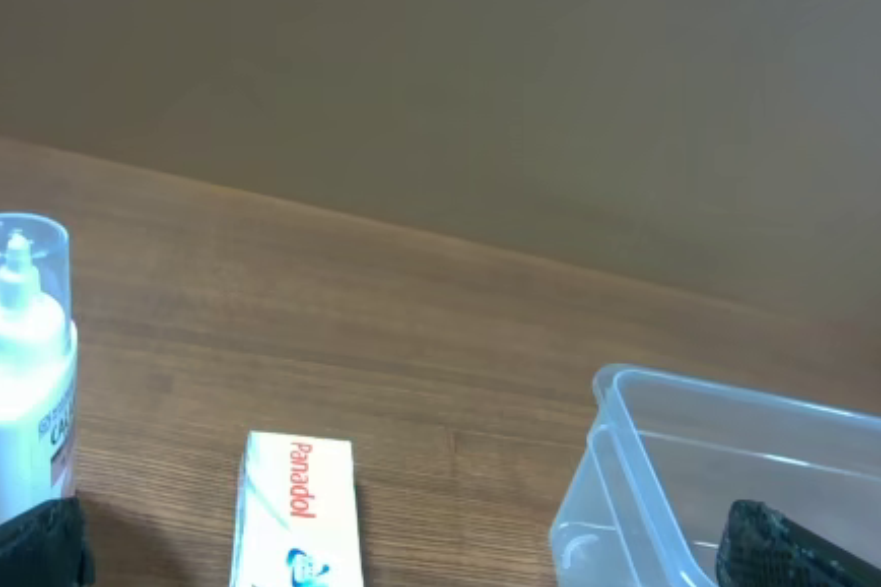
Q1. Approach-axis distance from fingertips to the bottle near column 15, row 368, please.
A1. About 9.8 cm

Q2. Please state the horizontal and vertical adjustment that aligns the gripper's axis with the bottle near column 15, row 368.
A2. 11.8 cm left, 3.3 cm down

